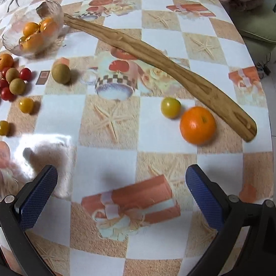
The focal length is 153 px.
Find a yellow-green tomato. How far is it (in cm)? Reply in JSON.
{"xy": [171, 107], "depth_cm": 15.0}
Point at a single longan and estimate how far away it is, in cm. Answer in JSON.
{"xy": [60, 73], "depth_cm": 17.5}
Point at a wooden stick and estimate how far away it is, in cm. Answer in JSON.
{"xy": [149, 57], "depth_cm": 18.0}
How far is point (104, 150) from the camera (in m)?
0.160
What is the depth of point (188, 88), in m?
0.165
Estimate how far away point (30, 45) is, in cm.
18.2
